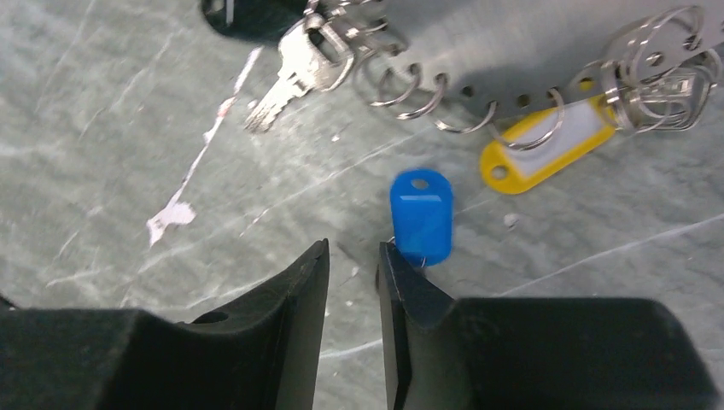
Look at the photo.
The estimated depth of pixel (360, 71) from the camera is 13.5 cm.
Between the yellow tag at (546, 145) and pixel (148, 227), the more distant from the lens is pixel (148, 227).
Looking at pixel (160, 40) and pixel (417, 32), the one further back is pixel (160, 40).
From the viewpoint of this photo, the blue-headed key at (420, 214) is 13.4 cm away.
